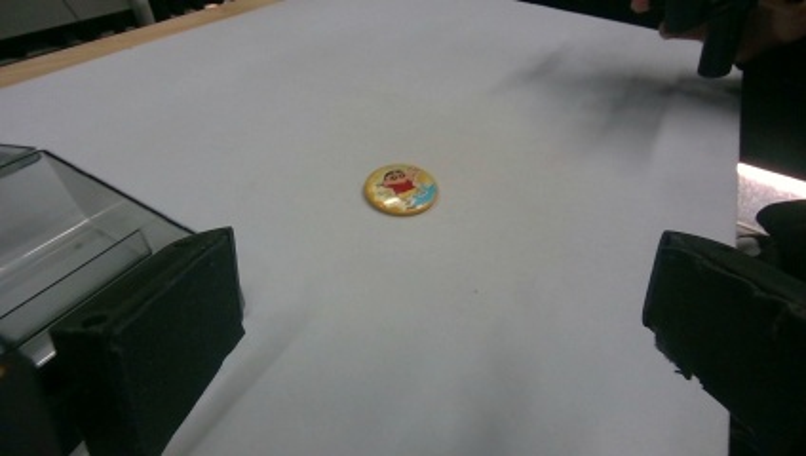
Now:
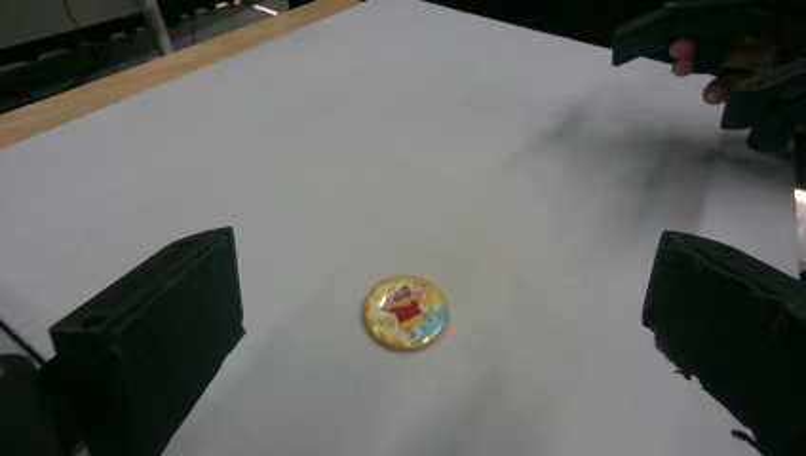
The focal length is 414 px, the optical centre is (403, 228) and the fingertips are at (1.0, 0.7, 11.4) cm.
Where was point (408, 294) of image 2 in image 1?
[403, 176]
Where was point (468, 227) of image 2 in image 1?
[454, 135]
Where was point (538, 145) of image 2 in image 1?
[517, 81]
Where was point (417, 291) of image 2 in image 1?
[410, 174]
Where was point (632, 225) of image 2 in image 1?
[597, 139]
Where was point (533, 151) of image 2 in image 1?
[512, 85]
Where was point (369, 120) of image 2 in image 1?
[363, 63]
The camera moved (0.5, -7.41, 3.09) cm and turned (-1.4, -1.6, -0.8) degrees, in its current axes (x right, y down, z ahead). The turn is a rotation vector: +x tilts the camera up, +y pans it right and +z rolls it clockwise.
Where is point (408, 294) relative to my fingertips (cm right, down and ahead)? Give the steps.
Match in image 1: (403, 176)
Lens distortion: small
Without the rotation = (403, 176) rotated by (1.4, 1.6, 0.8) degrees = (415, 166)
Shift in y = 166 - 294 = -128 px
Pixels from centre = 166 - 228 = -62 px
Depth = (focal length * move down - pixels from centre * move ahead) / shift = (414 * (-7.41) - (-62) * 3.09) / (-128) = (-3067.74 - (-191.58)) / (-128) = -2876.16 / (-128) = 22.5 cm
Right of the camera = (x - centre x) * depth / focal length = (408 - 403) * 22.5 / 414 = 0.3 cm
Down from the camera = (y - centre y) * depth / focal length = (294 - 228) * 22.5 / 414 = 3.6 cm
Offset = (right, down, depth) - fingertips = (0.3, 3.6, 22.5) - (1.0, 0.7, 11.4) = (-0.7, 2.9, 11.1) cm
Between the fingers? no
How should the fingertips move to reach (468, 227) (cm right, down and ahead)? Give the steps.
Match in image 1: (454, 135)
Lens distortion: small
Without the rotation = (454, 135) rotated by (1.4, 1.6, 0.8) degrees = (467, 125)
Shift in y = 125 - 227 = -102 px
Pixels from centre = 125 - 228 = -103 px
Depth = (focal length * move down - pixels from centre * move ahead) / shift = (414 * (-7.41) - (-103) * 3.09) / (-102) = (-3067.74 - (-318.27)) / (-102) = -2749.47 / (-102) = 27.0 cm
Right of the camera = (x - centre x) * depth / focal length = (468 - 403) * 27.0 / 414 = 4.2 cm
Down from the camera = (y - centre y) * depth / focal length = (227 - 228) * 27.0 / 414 = -0.1 cm
Offset = (right, down, depth) - fingertips = (4.2, -0.1, 27.0) - (1.0, 0.7, 11.4) = (3.2, -0.8, 15.6) cm
Between the fingers? no
